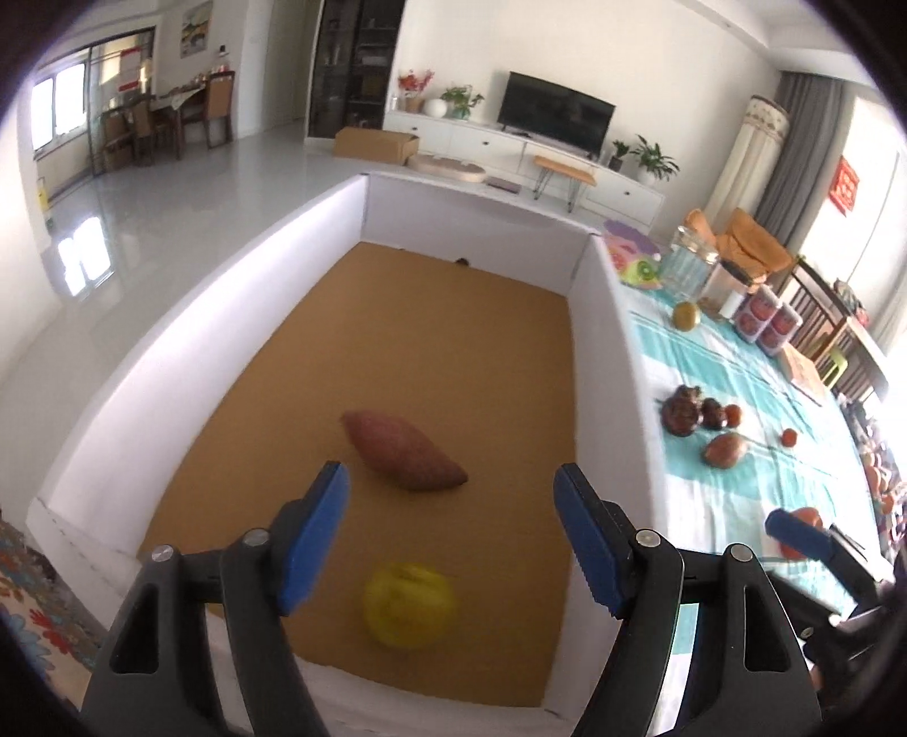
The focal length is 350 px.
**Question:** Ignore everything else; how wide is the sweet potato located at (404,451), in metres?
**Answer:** My estimate is 0.038 metres.

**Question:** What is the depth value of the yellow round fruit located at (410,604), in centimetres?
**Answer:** Roughly 14.3 centimetres.

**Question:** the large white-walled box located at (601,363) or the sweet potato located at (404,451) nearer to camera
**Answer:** Should be the sweet potato.

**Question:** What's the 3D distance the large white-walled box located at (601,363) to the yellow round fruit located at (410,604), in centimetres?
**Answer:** ~22.5 centimetres

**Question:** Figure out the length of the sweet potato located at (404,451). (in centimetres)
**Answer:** Looks like 8.9 centimetres.

